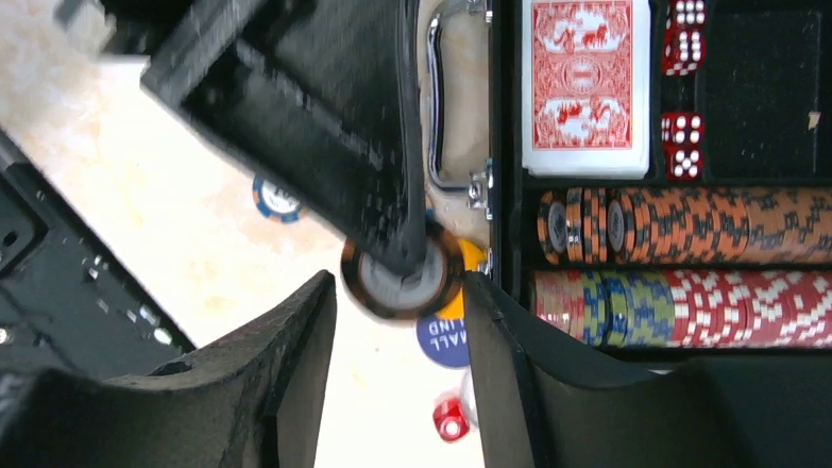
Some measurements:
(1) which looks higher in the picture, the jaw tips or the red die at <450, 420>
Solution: The jaw tips are higher in the picture.
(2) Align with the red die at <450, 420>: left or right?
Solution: Going by the photo, right.
